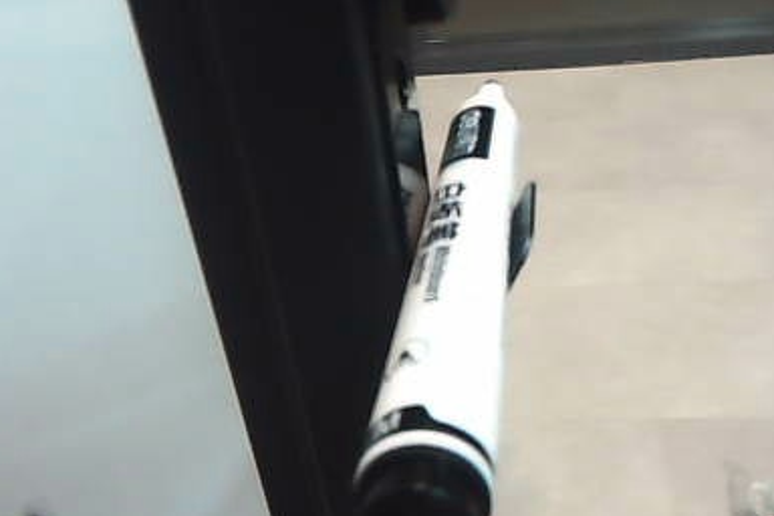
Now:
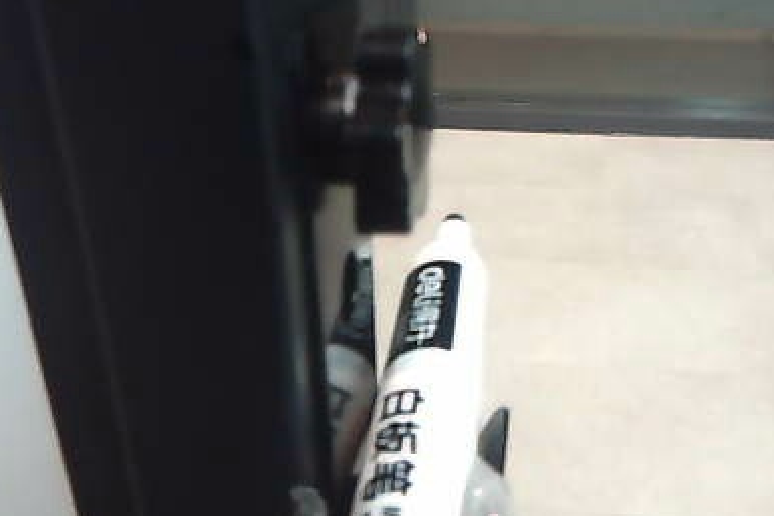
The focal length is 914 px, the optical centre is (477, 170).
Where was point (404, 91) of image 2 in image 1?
out of view
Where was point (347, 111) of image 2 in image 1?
out of view
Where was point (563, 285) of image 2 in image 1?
[589, 214]
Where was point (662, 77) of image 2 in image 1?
[668, 3]
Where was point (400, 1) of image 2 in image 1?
out of view
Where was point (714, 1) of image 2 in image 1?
out of view
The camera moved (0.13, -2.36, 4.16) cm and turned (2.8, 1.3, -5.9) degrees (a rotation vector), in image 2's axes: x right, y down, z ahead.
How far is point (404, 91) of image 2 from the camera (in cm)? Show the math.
In image 1: out of view, so can't triangulate
Estimated depth ≈ 9.0 cm
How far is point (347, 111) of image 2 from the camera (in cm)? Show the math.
In image 1: out of view, so can't triangulate
Estimated depth ≈ 8.8 cm
